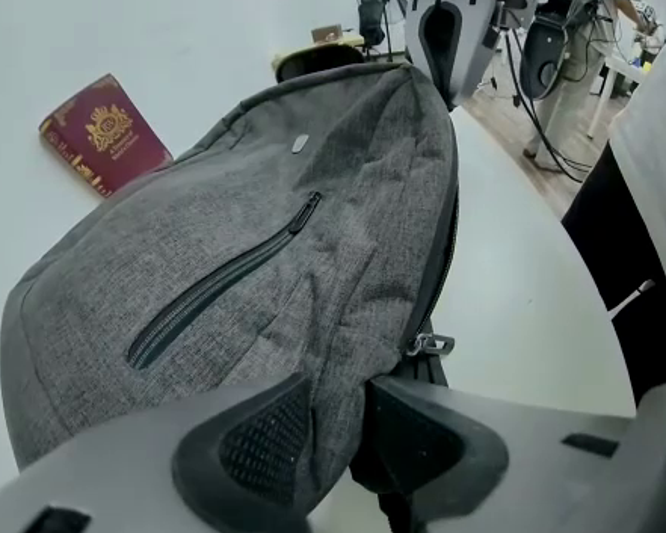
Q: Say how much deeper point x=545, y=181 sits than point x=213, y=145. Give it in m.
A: 0.878m
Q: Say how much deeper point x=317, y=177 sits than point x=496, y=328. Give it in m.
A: 0.066m
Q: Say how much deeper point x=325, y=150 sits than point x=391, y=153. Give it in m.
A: 0.042m
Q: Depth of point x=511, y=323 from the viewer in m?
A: 0.116m
